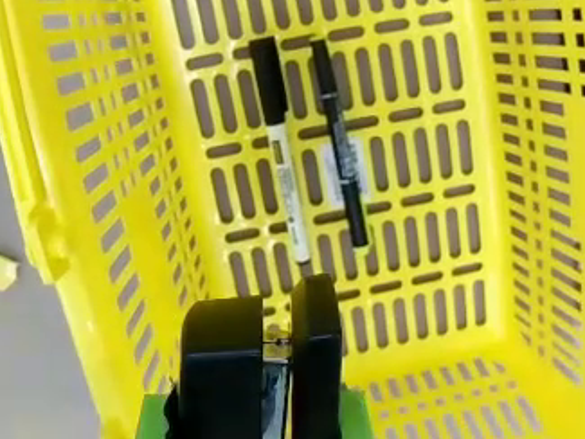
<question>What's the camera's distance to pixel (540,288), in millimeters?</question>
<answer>I'd estimate 376mm.</answer>
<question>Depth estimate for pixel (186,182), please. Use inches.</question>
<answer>Pixel (186,182) sits about 14.8in away.</answer>
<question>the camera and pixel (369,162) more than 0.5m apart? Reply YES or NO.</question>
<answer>NO</answer>
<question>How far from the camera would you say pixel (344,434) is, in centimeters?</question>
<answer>Close to 11.9cm.</answer>
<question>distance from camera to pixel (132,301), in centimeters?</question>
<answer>24.8cm or so.</answer>
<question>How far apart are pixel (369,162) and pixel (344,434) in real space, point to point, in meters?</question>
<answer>I get 0.285m.</answer>
